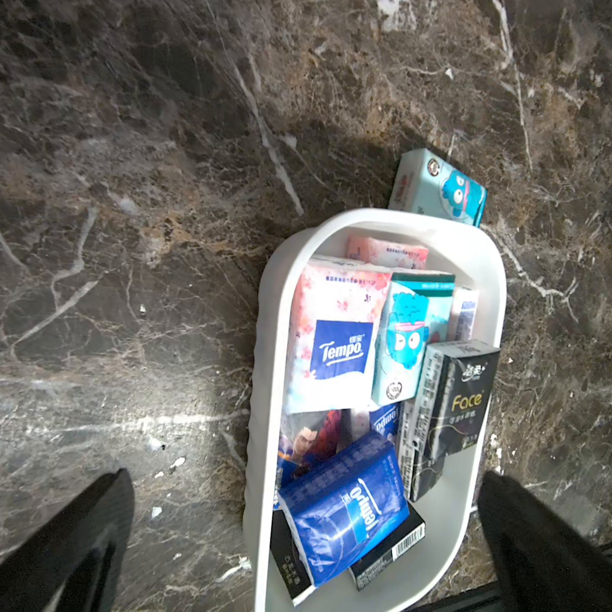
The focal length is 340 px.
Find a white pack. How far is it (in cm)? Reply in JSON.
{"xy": [338, 345], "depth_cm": 17.3}
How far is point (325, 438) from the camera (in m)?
0.22
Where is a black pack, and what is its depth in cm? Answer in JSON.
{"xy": [463, 396], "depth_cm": 20.1}
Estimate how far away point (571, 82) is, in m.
0.32
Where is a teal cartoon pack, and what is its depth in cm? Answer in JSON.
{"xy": [407, 340], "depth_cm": 19.4}
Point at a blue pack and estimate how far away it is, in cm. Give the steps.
Location: (341, 508)
Edge pixels: (295, 540), (399, 473)
Span in pixels = √((399 - 295)² + (540 - 473)²) = 124 px
Real span ≈ 7.0 cm
Distance from the camera = focal length · real span / span in pixels = 340 · 7.0 / 124 = 19.2 cm
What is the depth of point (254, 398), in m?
0.20
